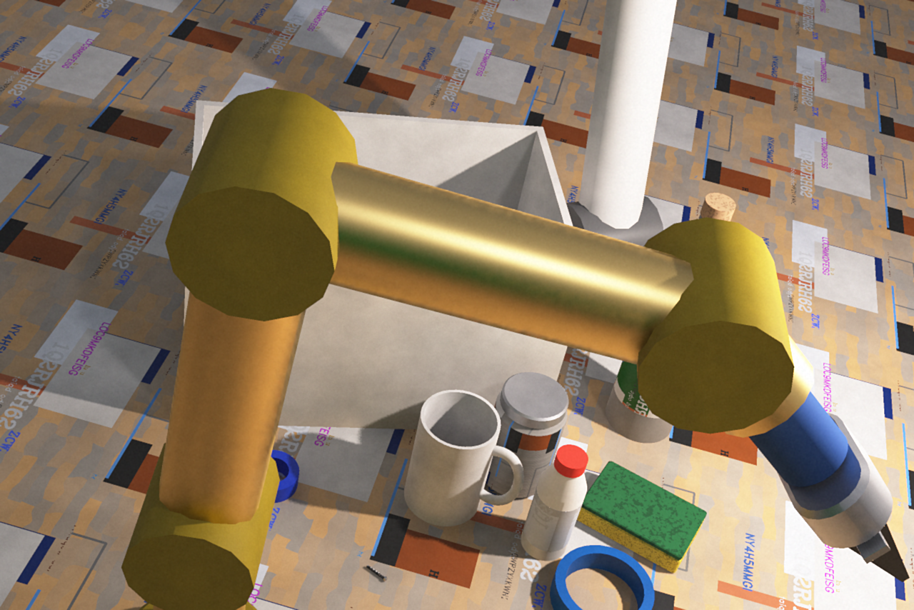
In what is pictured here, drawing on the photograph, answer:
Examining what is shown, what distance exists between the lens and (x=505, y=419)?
1.21 meters

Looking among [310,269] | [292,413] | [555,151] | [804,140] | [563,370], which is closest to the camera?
[310,269]

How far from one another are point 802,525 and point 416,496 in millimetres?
415

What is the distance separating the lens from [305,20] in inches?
76.01

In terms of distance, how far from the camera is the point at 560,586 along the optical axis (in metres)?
1.17

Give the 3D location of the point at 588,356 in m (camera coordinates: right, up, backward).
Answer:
(0.152, -0.060, -1.455)

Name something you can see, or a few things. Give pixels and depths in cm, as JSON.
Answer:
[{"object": "mug", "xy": [455, 470], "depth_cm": 117.6}, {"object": "bottle", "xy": [555, 504], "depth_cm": 116.6}]

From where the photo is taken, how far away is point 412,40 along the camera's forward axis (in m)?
1.94

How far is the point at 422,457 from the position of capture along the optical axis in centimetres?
118.8

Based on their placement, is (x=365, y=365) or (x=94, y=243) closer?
(x=365, y=365)

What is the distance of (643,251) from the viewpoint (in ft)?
2.56

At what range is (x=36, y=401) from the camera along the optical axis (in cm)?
126.3

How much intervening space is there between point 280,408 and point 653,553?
0.52 m

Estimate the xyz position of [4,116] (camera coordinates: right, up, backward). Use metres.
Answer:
(-0.584, 0.244, -1.615)

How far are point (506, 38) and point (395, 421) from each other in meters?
0.89

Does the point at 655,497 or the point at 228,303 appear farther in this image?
the point at 655,497

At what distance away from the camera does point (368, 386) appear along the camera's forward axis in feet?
4.17

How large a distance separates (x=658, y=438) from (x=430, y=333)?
0.995 feet
